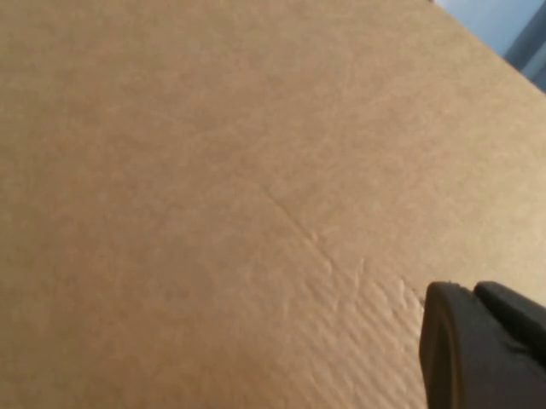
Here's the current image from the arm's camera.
camera to point (425, 136) distance pls
(in centimetres) No need to be exact.
~21 cm
farther from camera: point (295, 95) or the box at (212, 171)?
point (295, 95)
Distance of point (48, 44) from the lens (centimetres)? No need to be exact.
~18 cm
